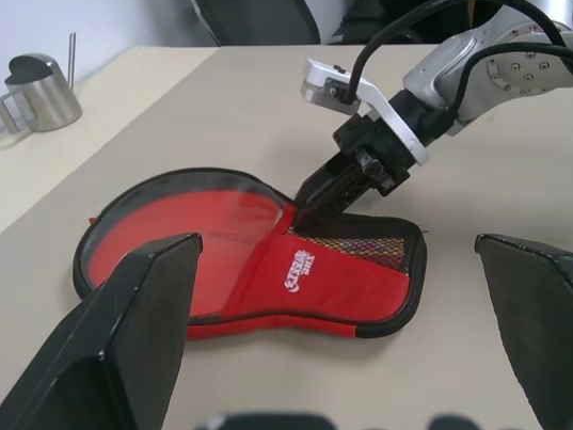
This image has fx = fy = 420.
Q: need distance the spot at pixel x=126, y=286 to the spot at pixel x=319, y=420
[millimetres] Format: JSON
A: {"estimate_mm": 38}
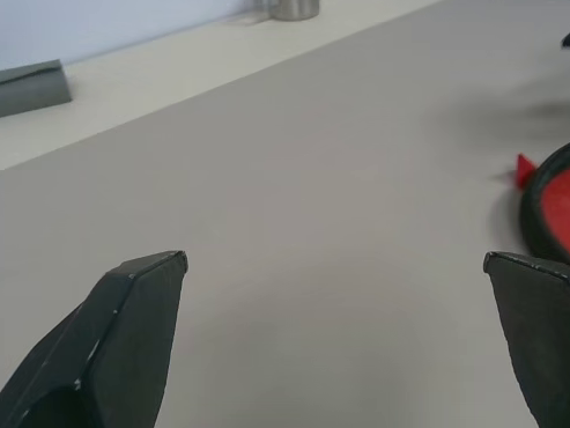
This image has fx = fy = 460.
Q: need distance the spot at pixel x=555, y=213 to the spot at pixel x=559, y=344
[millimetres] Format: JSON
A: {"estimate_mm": 268}
